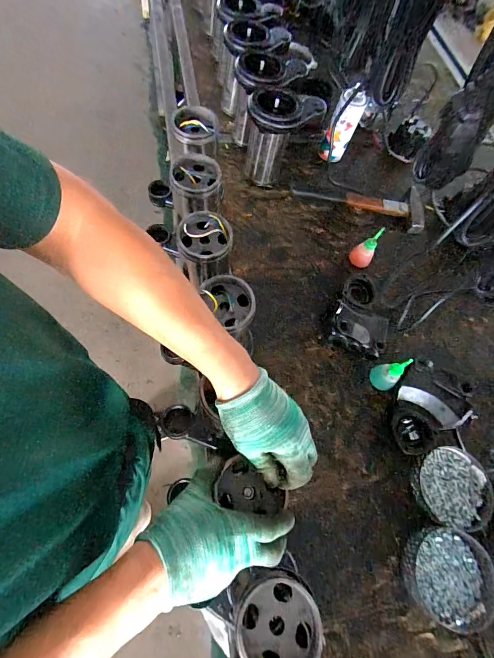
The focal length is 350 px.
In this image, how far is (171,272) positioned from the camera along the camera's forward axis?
35.5 cm

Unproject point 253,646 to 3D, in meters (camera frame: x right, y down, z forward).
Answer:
(0.007, 0.330, 0.362)

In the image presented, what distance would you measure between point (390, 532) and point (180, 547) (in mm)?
413

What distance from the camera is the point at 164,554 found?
1.050 feet

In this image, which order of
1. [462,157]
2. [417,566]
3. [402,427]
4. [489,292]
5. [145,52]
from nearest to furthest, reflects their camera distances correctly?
[489,292], [462,157], [417,566], [402,427], [145,52]

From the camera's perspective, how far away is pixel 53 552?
275mm

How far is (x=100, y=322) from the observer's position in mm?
1375

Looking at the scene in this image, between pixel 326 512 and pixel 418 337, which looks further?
pixel 418 337

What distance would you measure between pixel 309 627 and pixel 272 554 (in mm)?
94

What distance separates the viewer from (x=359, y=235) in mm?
841

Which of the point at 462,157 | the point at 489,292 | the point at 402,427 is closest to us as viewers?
the point at 489,292

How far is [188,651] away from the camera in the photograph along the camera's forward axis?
1.04 m

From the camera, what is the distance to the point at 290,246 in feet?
2.67

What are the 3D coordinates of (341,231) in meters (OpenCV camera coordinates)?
(0.228, -0.239, 0.845)

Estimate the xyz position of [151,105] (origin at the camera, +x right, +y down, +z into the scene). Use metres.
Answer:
(-0.535, -1.263, 1.929)

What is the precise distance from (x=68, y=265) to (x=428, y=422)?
2.092 ft

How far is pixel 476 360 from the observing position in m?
0.76

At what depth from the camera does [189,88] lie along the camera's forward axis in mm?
1079

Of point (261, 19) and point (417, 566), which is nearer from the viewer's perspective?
point (417, 566)

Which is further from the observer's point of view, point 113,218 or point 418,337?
point 418,337

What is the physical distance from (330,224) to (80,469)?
2.470ft

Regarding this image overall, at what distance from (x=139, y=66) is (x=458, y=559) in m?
2.57

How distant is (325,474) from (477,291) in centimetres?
38.4
